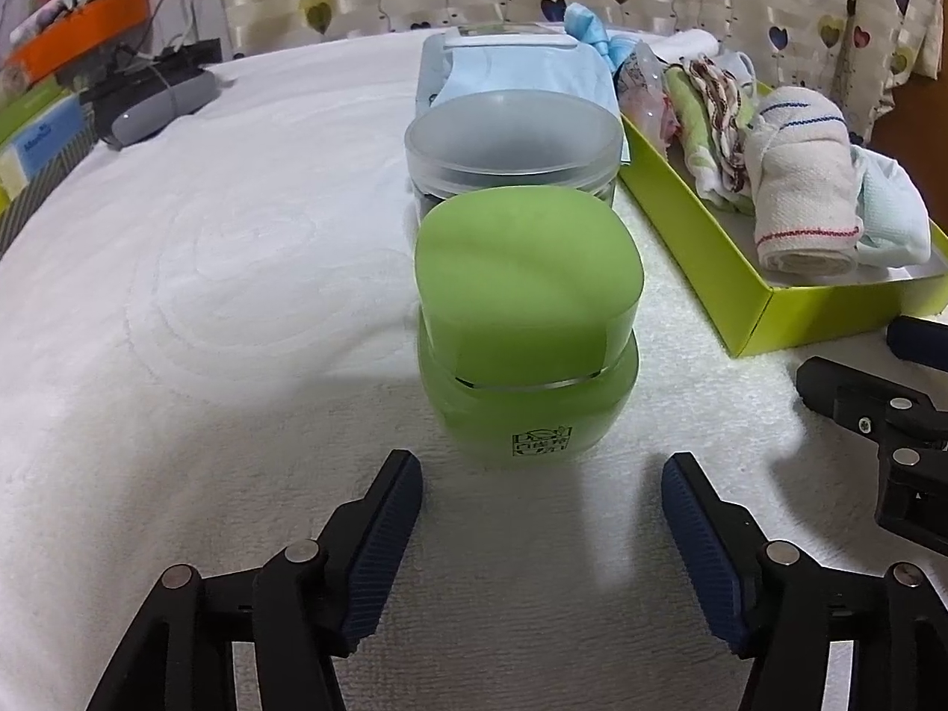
how far is it the green round lid at <530, 280> to the green-rimmed box at <754, 314>
Give it in cm.

Approx. 8.5 cm.

narrower than 3 cm, the green round lid? Write 1 for yes and 0 for no.

0

closest to cam between the green round lid and the green-rimmed box?

The green round lid.

